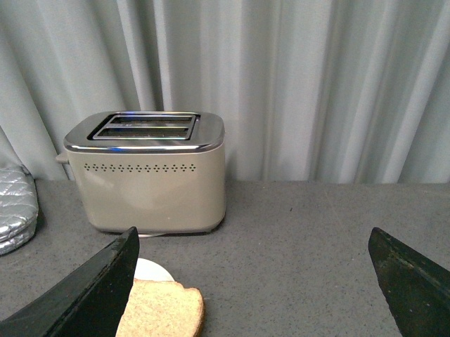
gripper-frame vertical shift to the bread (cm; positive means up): -25.5
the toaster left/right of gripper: left
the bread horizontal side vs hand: left
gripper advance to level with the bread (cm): 14.0
